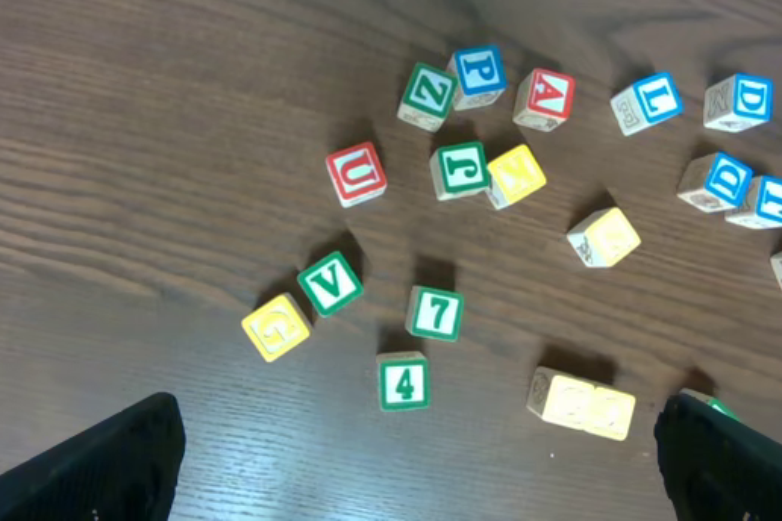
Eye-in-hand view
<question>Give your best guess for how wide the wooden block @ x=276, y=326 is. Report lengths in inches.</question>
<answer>1.3</answer>
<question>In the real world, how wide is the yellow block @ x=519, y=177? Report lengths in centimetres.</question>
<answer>3.4</answer>
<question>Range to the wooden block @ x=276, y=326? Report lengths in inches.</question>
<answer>11.5</answer>
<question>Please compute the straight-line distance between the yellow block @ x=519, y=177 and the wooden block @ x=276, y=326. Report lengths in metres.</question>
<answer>0.177</answer>
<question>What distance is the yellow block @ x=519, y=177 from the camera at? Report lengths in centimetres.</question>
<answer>31.8</answer>
